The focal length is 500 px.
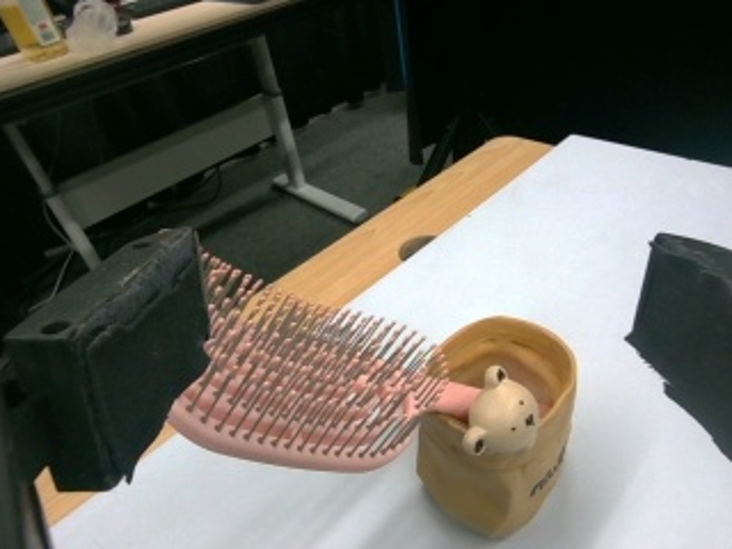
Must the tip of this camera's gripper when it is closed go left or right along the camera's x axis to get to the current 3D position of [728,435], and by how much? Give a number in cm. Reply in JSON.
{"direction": "right", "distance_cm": 4.3}

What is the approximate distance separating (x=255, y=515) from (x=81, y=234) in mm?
1429

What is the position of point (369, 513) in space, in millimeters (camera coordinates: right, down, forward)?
(2, 130, 269)

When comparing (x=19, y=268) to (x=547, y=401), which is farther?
(x=19, y=268)

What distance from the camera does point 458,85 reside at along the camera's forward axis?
1454 mm

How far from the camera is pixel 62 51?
3.307 feet

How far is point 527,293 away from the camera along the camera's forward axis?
0.380 meters

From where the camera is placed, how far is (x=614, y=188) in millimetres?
467

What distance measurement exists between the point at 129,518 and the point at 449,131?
4.676ft

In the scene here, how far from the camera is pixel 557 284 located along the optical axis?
15.01 inches

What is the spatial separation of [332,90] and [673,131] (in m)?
1.793

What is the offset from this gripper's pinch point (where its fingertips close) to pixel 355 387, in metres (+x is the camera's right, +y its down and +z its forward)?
(-0.018, 0.039, 0.071)

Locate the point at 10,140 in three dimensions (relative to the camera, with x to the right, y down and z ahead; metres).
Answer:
(-0.897, -0.339, 1.284)

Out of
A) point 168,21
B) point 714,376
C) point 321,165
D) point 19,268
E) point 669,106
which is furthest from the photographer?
point 321,165

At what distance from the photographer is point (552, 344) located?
243 mm

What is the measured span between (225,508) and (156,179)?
60.40 inches

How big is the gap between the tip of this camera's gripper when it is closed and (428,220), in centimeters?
41.1

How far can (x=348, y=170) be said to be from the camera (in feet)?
6.634

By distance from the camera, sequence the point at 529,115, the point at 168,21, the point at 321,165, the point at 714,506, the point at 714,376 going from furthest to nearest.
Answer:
the point at 321,165
the point at 529,115
the point at 168,21
the point at 714,506
the point at 714,376

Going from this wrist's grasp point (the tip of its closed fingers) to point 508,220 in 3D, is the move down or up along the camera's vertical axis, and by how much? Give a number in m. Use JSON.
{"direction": "up", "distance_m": 0.052}

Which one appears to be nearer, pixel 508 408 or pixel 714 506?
pixel 508 408

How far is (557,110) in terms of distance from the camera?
1.252 meters

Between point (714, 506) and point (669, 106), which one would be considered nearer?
point (714, 506)

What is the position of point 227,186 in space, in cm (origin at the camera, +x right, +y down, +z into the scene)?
(-57.5, -36.8, 209.9)

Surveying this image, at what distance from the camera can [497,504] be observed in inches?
8.86

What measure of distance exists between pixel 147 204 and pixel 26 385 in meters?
2.121

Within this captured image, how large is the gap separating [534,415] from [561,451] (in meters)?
0.062
